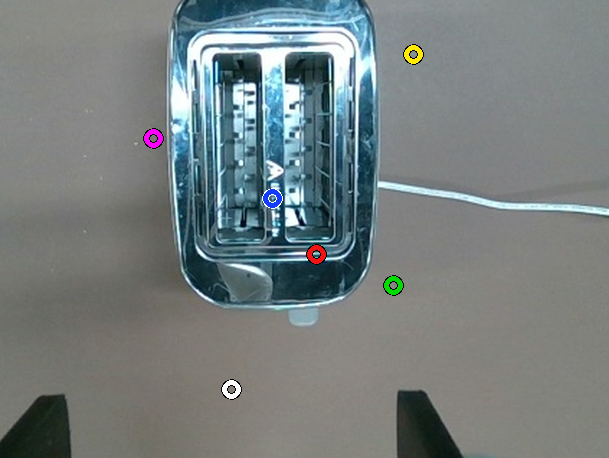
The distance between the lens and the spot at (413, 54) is 57.8 cm.
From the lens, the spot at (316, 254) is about 42.7 cm away.
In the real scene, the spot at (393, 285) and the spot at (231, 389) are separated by 21.6 cm, point to point.
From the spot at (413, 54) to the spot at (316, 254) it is 27.2 cm.
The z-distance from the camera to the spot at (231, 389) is 63.3 cm.
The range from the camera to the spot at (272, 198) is 41.7 cm.
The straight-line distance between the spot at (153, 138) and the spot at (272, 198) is 21.6 cm.
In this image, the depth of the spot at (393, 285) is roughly 62.6 cm.
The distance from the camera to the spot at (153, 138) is 57.1 cm.
